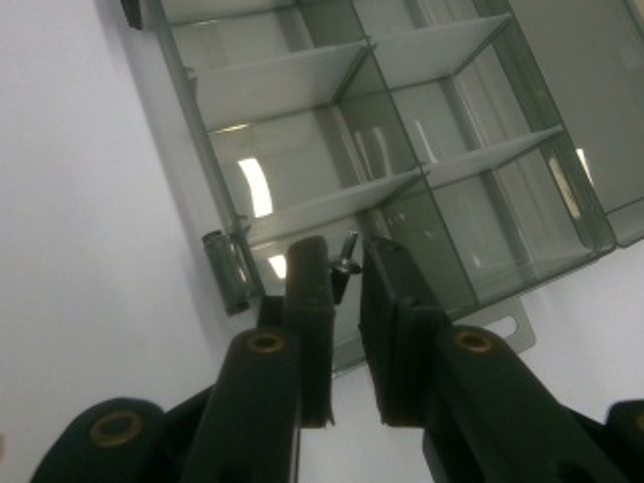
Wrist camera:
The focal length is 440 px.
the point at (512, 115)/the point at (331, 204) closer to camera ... point at (331, 204)
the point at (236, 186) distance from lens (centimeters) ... 17
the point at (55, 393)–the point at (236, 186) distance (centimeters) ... 9
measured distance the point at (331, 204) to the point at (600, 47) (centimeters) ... 19
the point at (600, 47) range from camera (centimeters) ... 23
